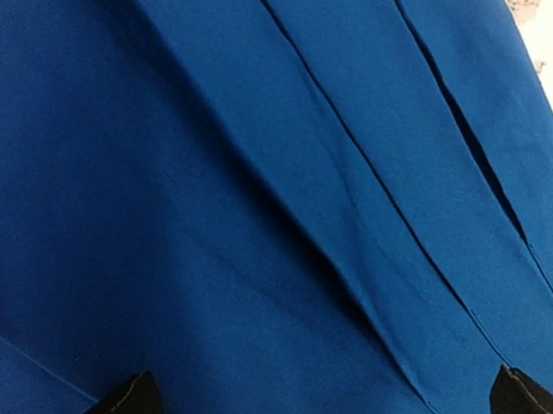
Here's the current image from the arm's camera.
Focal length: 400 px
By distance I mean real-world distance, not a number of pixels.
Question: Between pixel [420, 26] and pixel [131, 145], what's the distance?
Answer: I get 5.1 in.

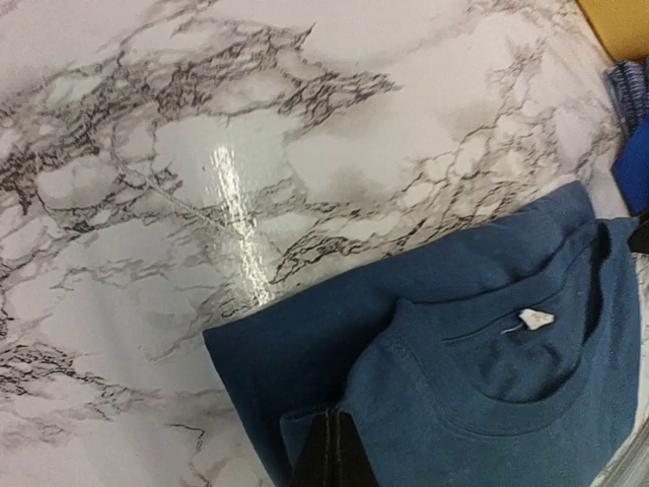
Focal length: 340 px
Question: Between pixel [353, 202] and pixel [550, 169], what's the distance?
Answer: I get 6.2 in.

